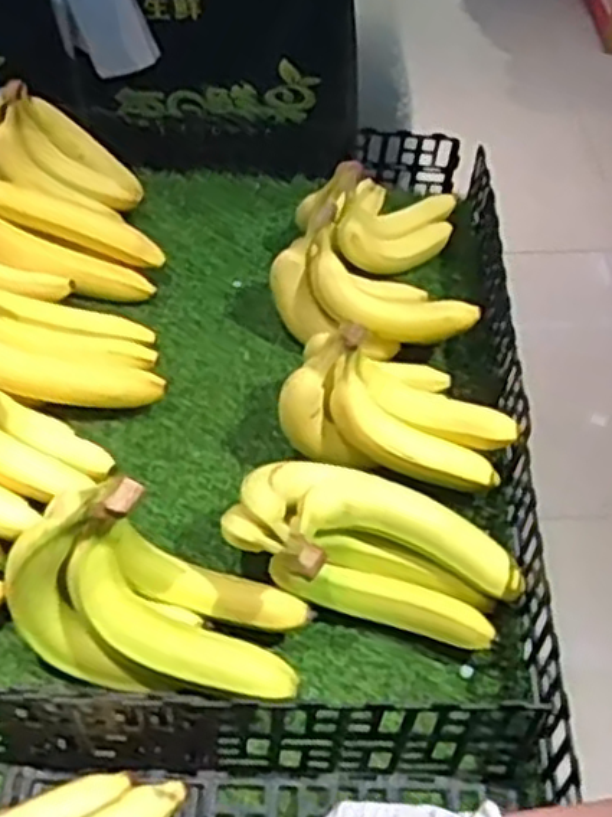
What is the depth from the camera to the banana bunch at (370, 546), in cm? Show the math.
Edge pixels: (235, 503), (519, 598)
Actual span across the line of sight ~ 24.3 cm
Apparent span = sqrt((519 - 235)**2 + (598 - 503)**2) = 299 px
Focal length ~ 900 px
Distance = focal length * actual span / apparent span = 900 * 24.3 / 299 = 73.1 cm
